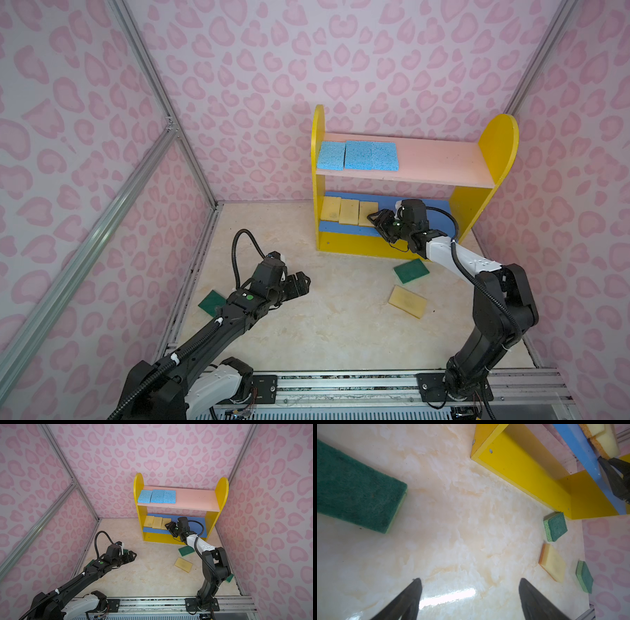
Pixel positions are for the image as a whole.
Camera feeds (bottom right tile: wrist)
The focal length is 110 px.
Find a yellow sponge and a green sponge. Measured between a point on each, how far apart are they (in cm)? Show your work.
Yellow sponge: at (554, 563), depth: about 33.9 cm
Green sponge: at (556, 529), depth: about 37.2 cm
Offset in the image plane: about 10.2 cm
Depth offset = 37.2 - 33.9 = 3.3 cm
Total distance = sqrt(offset in the image plane^2 + depth offset^2) = sqrt(10.2^2 + 3.3^2) = 10.7 cm
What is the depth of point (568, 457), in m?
0.553
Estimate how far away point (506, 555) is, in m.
0.268
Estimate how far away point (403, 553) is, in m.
0.164
